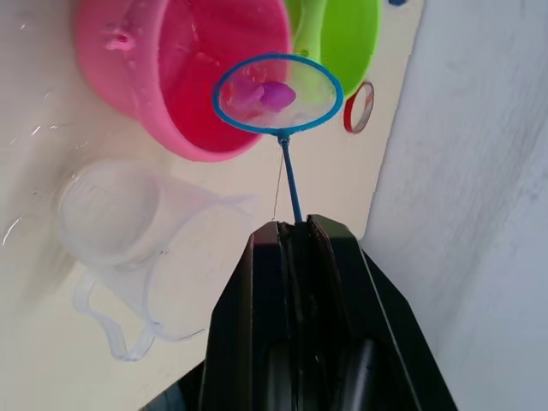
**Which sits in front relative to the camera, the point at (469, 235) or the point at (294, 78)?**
the point at (294, 78)

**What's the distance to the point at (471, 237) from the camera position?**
about 70.5 cm

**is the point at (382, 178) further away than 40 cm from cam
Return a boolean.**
true

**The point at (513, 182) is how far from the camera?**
about 62.2 cm

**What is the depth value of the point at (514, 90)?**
about 57.3 cm

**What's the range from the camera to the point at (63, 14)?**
about 19.5 cm

